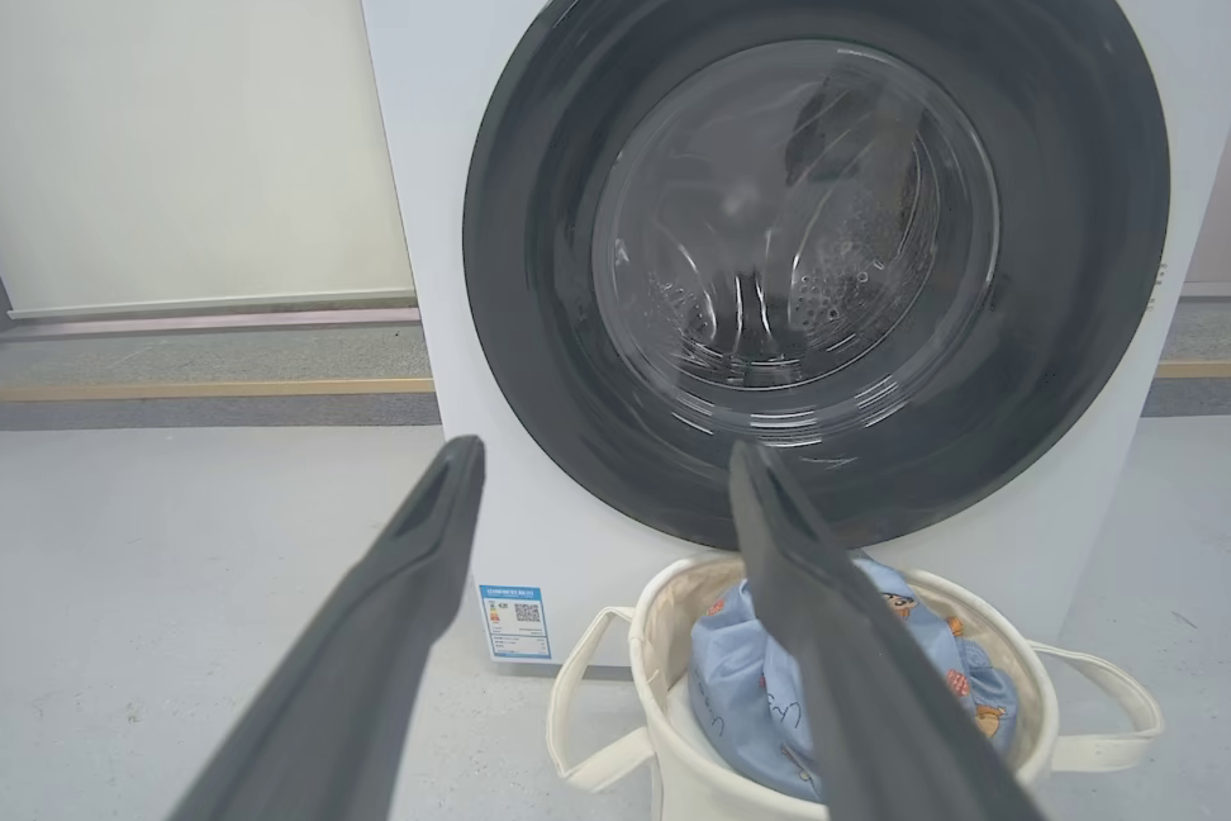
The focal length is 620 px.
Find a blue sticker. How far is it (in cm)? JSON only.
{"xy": [514, 613], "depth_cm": 64.9}
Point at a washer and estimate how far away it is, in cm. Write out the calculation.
Location: (802, 176)
Edges: (421, 304), (1173, 304)
Size in pixels = 1173 - 421 = 752 px
True size ≈ 58.7 cm
Distance from the camera = focal length · true size / size in pixels = 620 · 58.7 / 752 = 48.4 cm
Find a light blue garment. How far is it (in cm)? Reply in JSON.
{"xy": [746, 689], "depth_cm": 48.1}
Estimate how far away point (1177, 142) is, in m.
0.411
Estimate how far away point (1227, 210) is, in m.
1.333
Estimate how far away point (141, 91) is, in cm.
133.5
